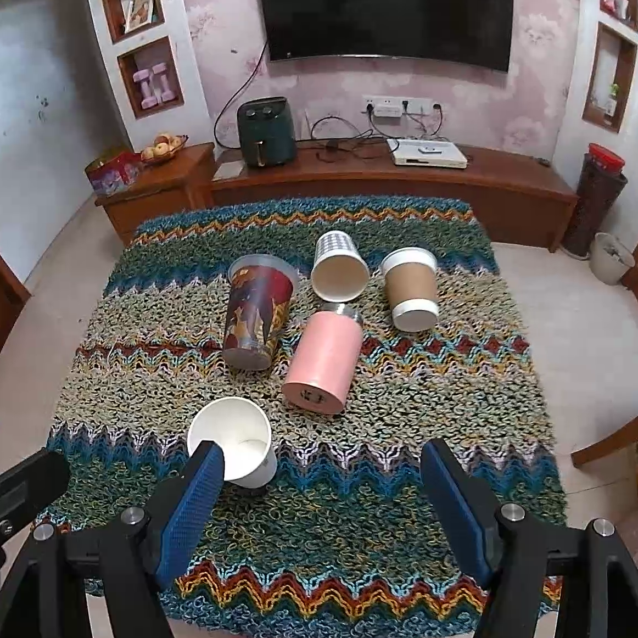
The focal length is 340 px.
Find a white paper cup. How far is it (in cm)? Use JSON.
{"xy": [341, 274], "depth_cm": 40.3}
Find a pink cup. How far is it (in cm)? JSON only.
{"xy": [325, 358], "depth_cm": 32.0}
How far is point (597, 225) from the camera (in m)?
1.20
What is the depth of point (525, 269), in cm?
135.3
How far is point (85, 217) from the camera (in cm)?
203.1
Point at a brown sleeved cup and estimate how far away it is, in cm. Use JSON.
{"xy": [408, 271], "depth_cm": 37.5}
